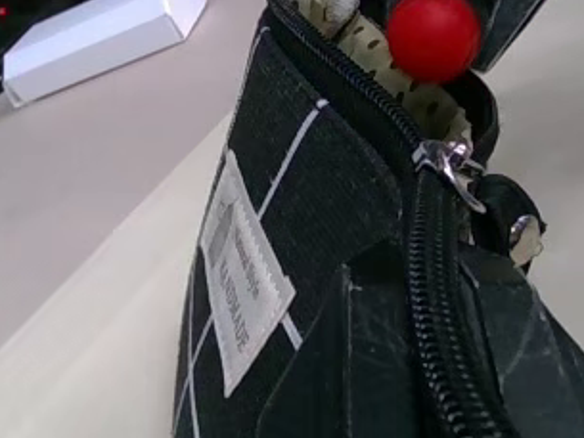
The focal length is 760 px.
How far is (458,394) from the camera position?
6.3cm

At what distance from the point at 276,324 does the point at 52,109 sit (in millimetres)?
517

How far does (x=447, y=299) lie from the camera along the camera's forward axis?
0.241ft

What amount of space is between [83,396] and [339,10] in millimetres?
163

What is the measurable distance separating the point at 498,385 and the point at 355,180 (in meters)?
0.061

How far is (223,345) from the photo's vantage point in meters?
0.164

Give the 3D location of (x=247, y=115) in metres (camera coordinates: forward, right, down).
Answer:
(0.179, -0.010, -0.024)

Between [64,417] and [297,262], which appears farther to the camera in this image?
[64,417]

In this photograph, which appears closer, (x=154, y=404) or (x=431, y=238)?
(x=431, y=238)

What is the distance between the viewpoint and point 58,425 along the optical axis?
0.823ft

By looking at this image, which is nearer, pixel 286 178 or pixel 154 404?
pixel 286 178

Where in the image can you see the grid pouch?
(303, 404)

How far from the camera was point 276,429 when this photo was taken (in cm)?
6.9

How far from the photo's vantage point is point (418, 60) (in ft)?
0.461

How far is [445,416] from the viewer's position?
0.205 ft

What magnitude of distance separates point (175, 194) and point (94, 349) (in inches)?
3.93

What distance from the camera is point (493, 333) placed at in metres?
0.071

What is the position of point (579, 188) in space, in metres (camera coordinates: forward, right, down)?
(0.228, 0.089, -0.010)
